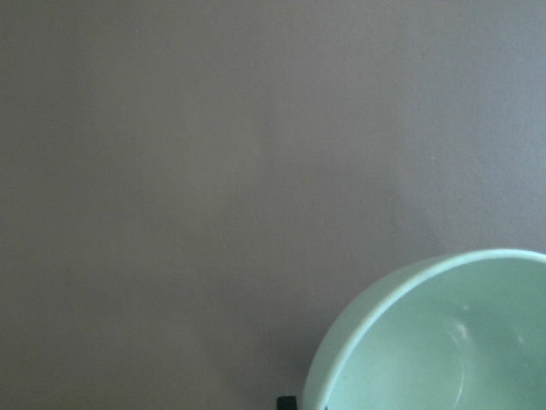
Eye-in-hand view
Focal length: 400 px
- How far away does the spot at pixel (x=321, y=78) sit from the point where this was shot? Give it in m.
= 0.214
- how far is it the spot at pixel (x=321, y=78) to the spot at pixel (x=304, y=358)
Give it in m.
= 0.150
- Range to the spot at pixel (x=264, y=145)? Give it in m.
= 0.210
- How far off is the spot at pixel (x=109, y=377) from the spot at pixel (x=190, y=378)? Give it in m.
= 0.040
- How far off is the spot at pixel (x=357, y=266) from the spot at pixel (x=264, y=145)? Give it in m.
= 0.082
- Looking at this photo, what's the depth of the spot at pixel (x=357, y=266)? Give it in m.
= 0.215
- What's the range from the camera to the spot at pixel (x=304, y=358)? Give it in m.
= 0.211
